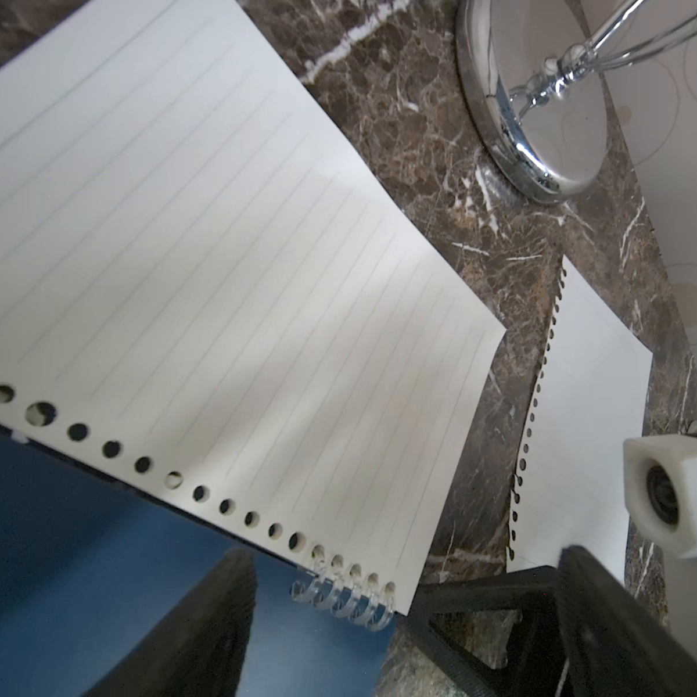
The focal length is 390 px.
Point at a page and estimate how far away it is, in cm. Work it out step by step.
Location: (150, 267)
Opposite edges: (93, 466), (280, 60)
Size in the image = sqrt((280 - 93)^2 + (466 - 60)^2) = 447 px
Real size: about 15.9 cm
Distance = focal length * real size / size in the image = 390 * 15.9 / 447 = 13.9 cm
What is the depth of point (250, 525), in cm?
14.1
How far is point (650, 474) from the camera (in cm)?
13.5
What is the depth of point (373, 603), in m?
0.166
